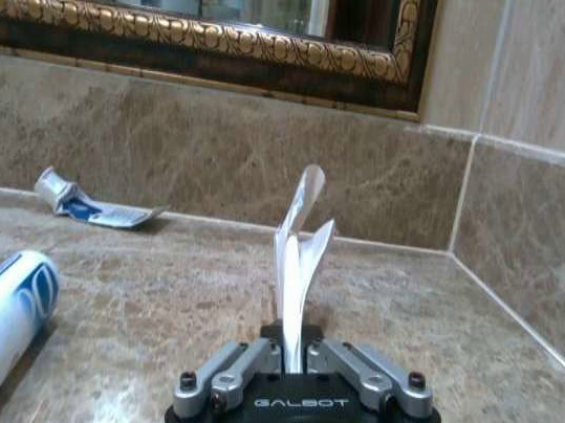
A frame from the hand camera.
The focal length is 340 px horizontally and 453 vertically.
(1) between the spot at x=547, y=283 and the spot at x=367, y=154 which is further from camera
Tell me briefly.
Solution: The spot at x=367, y=154 is deeper.
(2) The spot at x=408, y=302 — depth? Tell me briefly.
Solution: The depth is 13.4 inches.
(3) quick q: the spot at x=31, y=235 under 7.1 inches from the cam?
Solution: No.
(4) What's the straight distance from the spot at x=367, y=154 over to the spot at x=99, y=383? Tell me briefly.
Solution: Approximately 13.8 inches.
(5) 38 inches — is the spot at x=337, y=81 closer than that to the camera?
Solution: Yes.
